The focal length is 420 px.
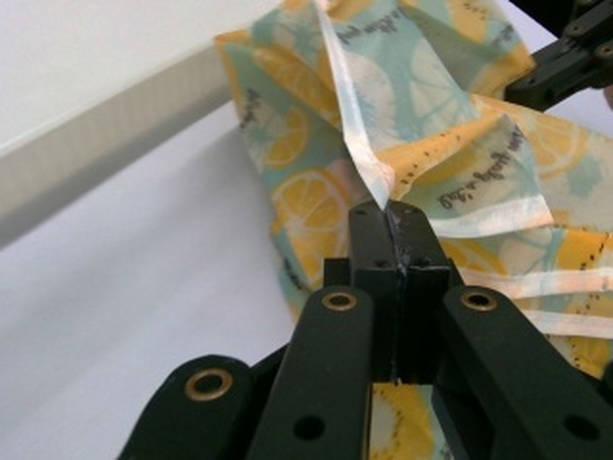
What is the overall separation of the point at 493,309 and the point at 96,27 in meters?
0.273

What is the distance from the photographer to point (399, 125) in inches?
5.80

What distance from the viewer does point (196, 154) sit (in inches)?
9.09

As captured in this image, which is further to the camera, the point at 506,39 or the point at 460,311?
the point at 506,39

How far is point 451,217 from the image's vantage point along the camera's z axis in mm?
134

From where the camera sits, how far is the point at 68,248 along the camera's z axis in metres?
0.190

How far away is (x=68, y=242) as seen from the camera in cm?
19.1

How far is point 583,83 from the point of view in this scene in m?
0.193

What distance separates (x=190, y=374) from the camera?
2.43 inches

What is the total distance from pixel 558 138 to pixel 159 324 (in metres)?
0.186

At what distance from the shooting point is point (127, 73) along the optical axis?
0.243 metres

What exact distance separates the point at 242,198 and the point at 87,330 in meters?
0.094

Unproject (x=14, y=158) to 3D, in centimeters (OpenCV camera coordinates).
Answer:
(-11.1, -2.8, 16.8)

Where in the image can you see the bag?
(370, 181)

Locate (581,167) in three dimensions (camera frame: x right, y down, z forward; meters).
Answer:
(0.114, -0.026, 0.163)

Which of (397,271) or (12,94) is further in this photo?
(12,94)

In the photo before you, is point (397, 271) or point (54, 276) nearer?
point (397, 271)

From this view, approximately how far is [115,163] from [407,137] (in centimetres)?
14.8
